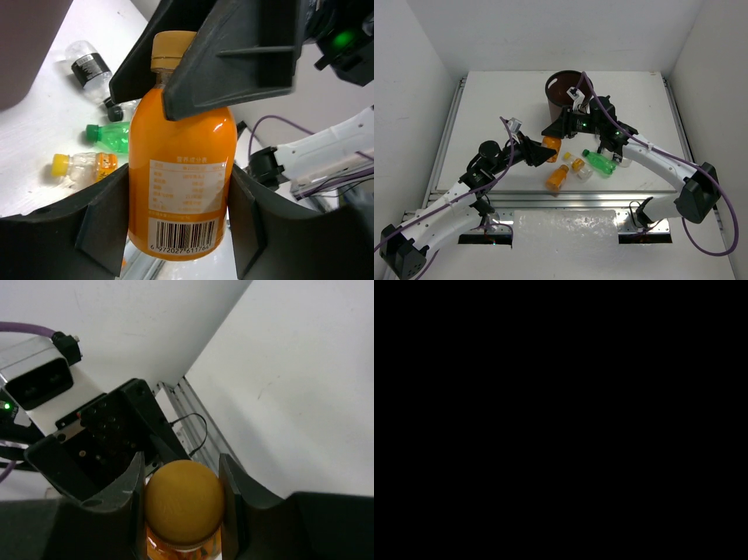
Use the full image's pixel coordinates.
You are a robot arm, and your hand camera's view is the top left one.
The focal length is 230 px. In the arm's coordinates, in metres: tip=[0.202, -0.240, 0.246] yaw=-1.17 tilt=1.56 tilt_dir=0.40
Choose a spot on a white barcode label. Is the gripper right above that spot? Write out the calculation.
White barcode label: pixel (182, 235)
Where the gripper would land: (179, 168)
Gap right in the picture: about -0.006 m
Gap up in the picture: about -0.047 m
Picture right, in the arm's axes = (cos(yaw), sin(yaw)) = (cos(-1.17), sin(-1.17)) = (0.390, -0.921)
Picture up, in the arm's axes = (-sin(yaw), cos(yaw)) = (0.921, 0.390)
Move = gap right * picture right + gap up * picture up = -0.006 * (0.390, -0.921) + (-0.047) * (0.921, 0.390) = (-0.046, -0.013) m
New position = tip + move = (0.202, -0.240) + (-0.046, -0.013) = (0.156, -0.253) m
Distance to move = sqrt((-0.046)^2 + (-0.013)^2) = 0.048 m
Lined up (within 0.02 m)? 0.048 >= 0.02, so no
